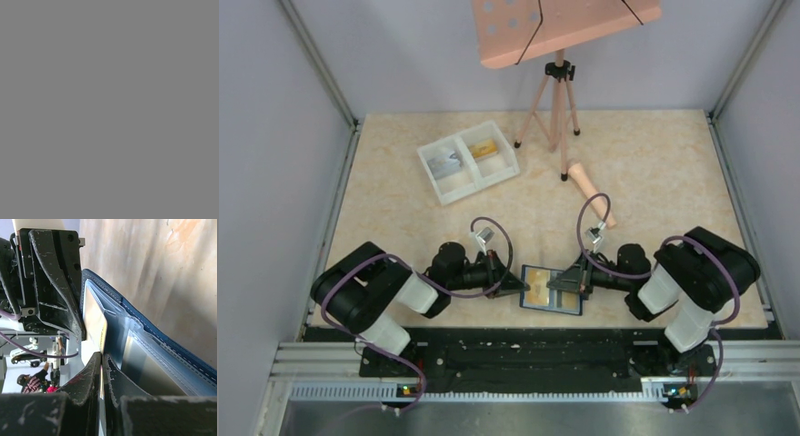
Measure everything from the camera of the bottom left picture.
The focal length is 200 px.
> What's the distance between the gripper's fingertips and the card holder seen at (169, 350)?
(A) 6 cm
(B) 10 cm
(A) 6 cm
